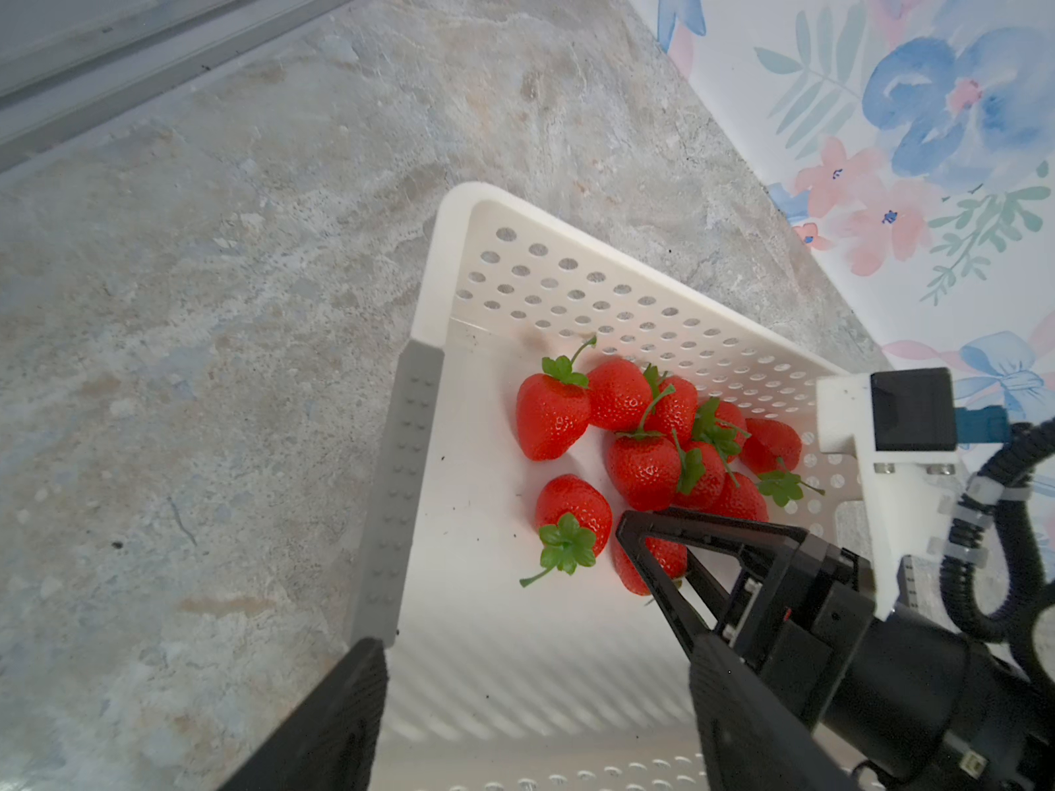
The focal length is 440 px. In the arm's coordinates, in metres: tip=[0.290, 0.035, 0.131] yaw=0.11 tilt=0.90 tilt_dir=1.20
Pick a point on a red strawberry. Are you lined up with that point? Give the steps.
Red strawberry: at (553, 399)
Going straight down, the gripper lands at: (403, 600)
Gap right in the picture ≈ 0.054 m
Gap up in the picture ≈ 0.084 m
Picture right, in the arm's axes = (cos(yaw), sin(yaw)) = (cos(0.11), sin(0.11)) = (0.994, 0.110)
Picture up, in the arm's axes = (-sin(yaw), cos(yaw)) = (-0.110, 0.994)
Move = gap right × picture right + gap up × picture up = 0.054 × (0.994, 0.110) + 0.084 × (-0.110, 0.994) = (0.044, 0.089) m
Target = tip + move = (0.290, 0.035) + (0.044, 0.089) = (0.334, 0.124) m
Length of the move = √(0.044² + 0.089²) = 0.099 m
Lined up (within 0.02 m)? 0.099 ≥ 0.02, so no
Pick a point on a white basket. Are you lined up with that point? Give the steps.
White basket: at (540, 679)
Going straight down, the gripper lands at: (403, 600)
Gap right in the picture ≈ 0.068 m
Gap up in the picture ≈ -0.038 m
Picture right, in the arm's axes = (cos(yaw), sin(yaw)) = (cos(0.11), sin(0.11)) = (0.994, 0.110)
Picture up, in the arm's axes = (-sin(yaw), cos(yaw)) = (-0.110, 0.994)
Move = gap right × picture right + gap up × picture up = 0.068 × (0.994, 0.110) + (-0.038) × (-0.110, 0.994) = (0.072, -0.030) m
Target = tip + move = (0.290, 0.035) + (0.072, -0.030) = (0.362, 0.005) m
Length of the move = √(0.072² + (-0.030)²) = 0.078 m
Lined up (within 0.02 m)? 0.078 ≥ 0.02, so no
